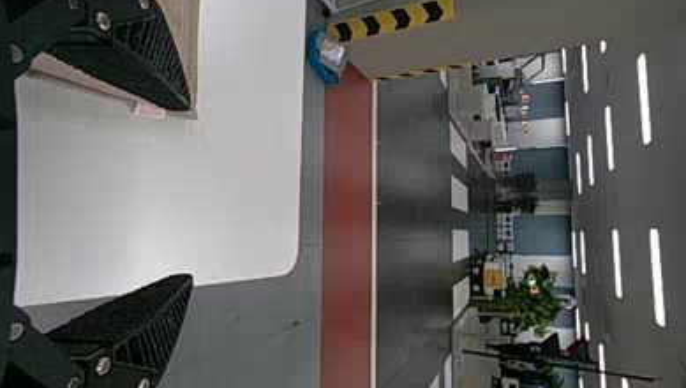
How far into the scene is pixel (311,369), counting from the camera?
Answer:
220.1 centimetres
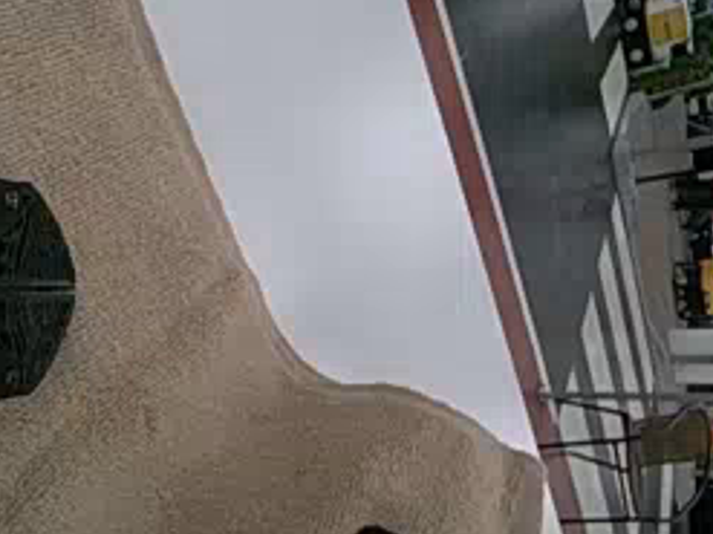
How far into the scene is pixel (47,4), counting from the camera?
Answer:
20.1 centimetres
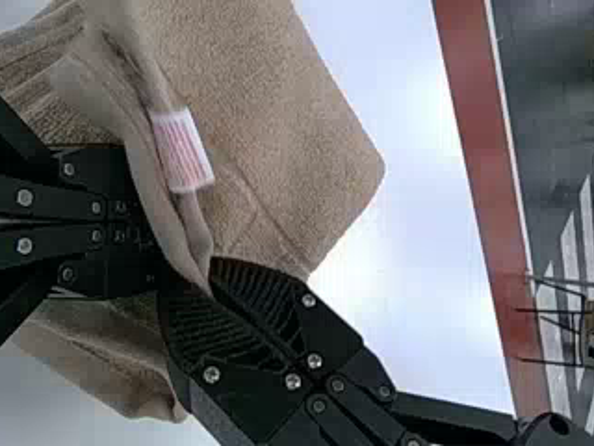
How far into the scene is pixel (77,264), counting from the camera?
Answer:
13.2 centimetres
